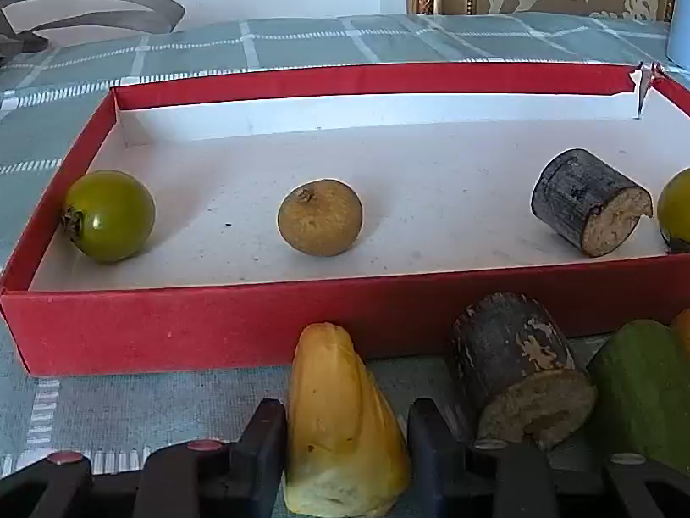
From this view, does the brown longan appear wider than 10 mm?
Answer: Yes
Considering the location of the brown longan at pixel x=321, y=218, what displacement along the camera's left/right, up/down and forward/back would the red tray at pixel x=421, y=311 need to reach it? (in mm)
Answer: left: 30; up: 30; forward: 40
